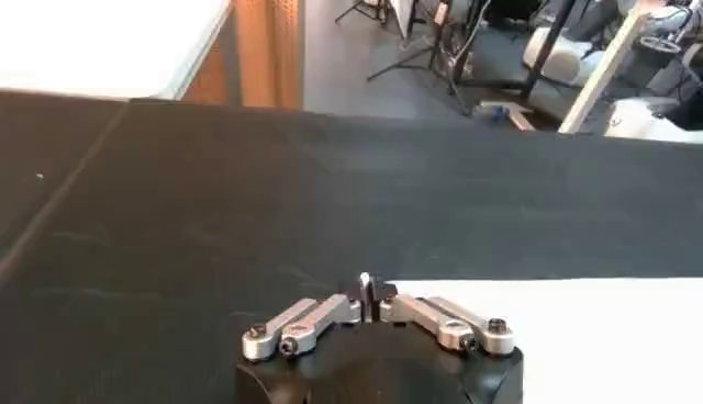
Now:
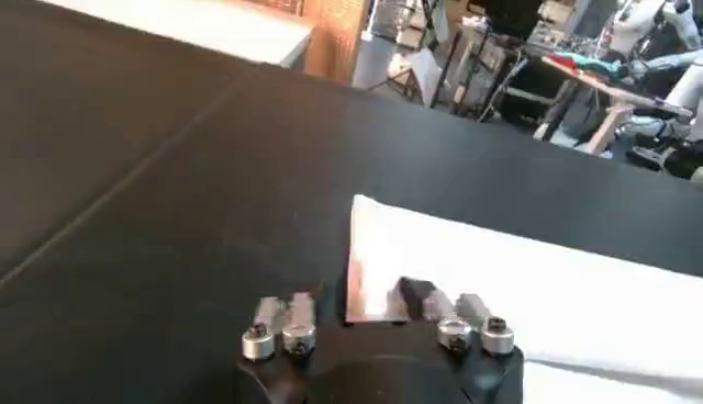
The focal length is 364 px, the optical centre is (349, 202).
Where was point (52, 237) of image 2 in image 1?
out of view
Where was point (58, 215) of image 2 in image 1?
out of view
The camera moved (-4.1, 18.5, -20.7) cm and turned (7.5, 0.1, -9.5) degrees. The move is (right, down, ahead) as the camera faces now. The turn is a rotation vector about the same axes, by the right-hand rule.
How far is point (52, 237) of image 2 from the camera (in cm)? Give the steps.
Same point in image 1: out of view, so can't triangulate
Depth ~ 22.3 cm
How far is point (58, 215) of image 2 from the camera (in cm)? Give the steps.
Same point in image 1: out of view, so can't triangulate
Depth ~ 23.7 cm
